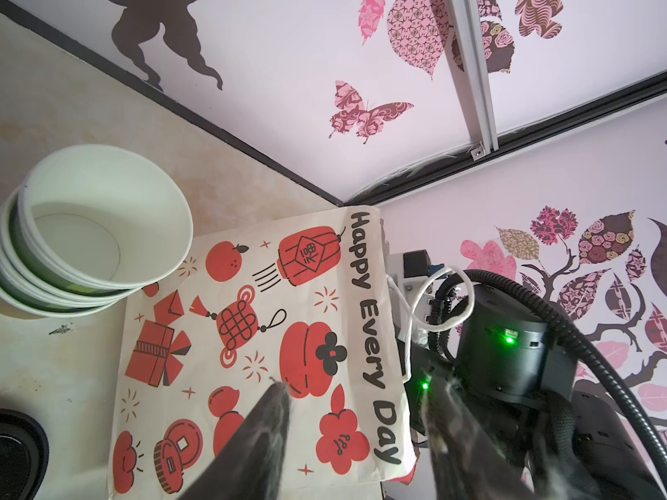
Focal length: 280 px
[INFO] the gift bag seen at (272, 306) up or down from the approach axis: down
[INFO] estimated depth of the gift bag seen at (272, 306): 10 in
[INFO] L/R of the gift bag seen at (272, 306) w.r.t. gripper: left
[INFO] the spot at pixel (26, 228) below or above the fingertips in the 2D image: above
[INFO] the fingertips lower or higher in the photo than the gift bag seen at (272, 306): lower
